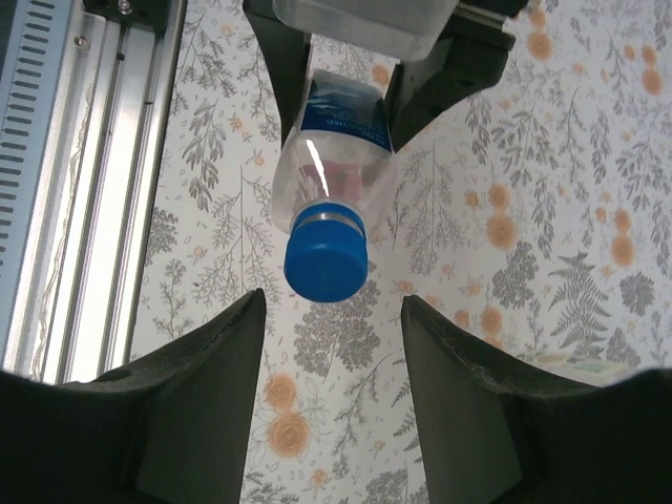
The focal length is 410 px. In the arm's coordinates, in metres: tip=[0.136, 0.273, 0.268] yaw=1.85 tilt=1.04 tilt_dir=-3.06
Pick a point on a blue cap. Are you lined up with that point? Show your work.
Blue cap: pixel (326, 257)
Where the gripper would land if it went straight down: (332, 303)
Gap right in the picture ~ -0.006 m
Gap up in the picture ~ 0.015 m
Picture right, in the arm's axes = (cos(yaw), sin(yaw)) = (cos(1.85), sin(1.85)) = (-0.276, 0.961)
Picture up, in the arm's axes = (-sin(yaw), cos(yaw)) = (-0.961, -0.276)
Move = gap right * picture right + gap up * picture up = -0.006 * (-0.276, 0.961) + 0.015 * (-0.961, -0.276) = (-0.013, -0.010) m
Target = tip + move = (0.136, 0.273) + (-0.013, -0.010) = (0.123, 0.263) m
Length of the move = sqrt((-0.013)**2 + (-0.010)**2) = 0.016 m
Lined up (within 0.02 m)? 0.016 < 0.02, so yes
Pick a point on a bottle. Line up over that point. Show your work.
Bottle: pixel (334, 181)
Where the gripper would land if it went straight down: (332, 303)
Gap right in the picture ~ 0.004 m
Gap up in the picture ~ 0.049 m
Picture right, in the arm's axes = (cos(yaw), sin(yaw)) = (cos(1.85), sin(1.85)) = (-0.276, 0.961)
Picture up, in the arm's axes = (-sin(yaw), cos(yaw)) = (-0.961, -0.276)
Move = gap right * picture right + gap up * picture up = 0.004 * (-0.276, 0.961) + 0.049 * (-0.961, -0.276) = (-0.048, -0.010) m
Target = tip + move = (0.136, 0.273) + (-0.048, -0.010) = (0.088, 0.263) m
Length of the move = sqrt((-0.048)**2 + (-0.010)**2) = 0.049 m
Lined up already (within 0.02 m)? 0.049 >= 0.02, so no
